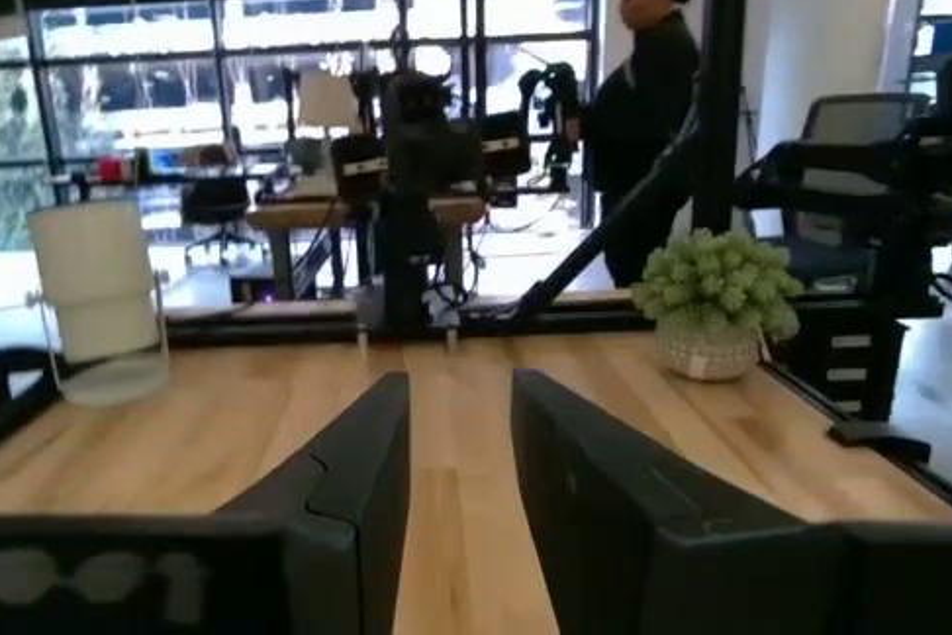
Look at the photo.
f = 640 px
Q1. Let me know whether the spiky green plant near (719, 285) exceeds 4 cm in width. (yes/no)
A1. yes

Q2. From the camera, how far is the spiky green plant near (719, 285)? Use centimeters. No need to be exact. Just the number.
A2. 57

